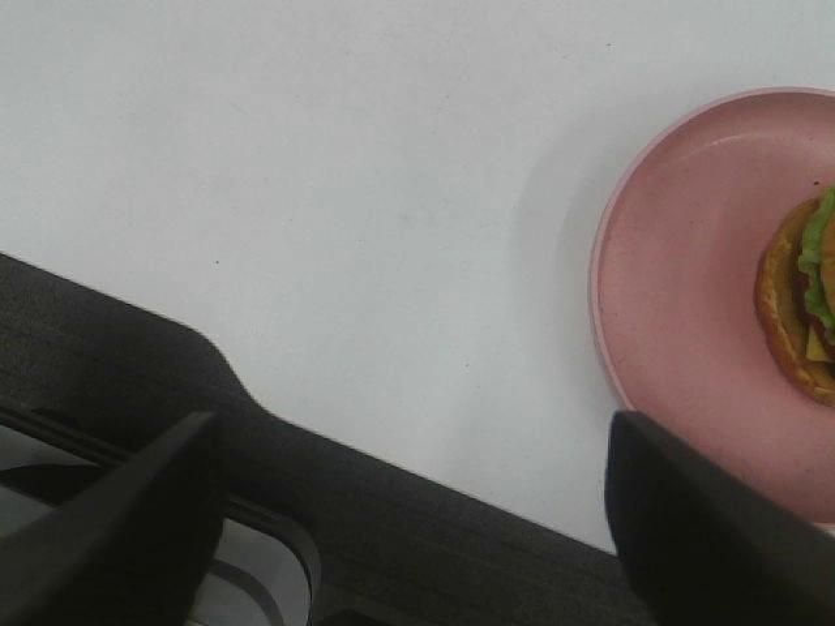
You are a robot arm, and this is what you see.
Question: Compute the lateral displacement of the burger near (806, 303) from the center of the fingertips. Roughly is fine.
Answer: Best guess: 16 cm to the right.

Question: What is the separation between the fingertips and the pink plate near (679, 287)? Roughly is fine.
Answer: I estimate 24 cm.

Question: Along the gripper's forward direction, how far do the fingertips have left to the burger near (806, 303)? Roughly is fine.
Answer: It's 14 cm.

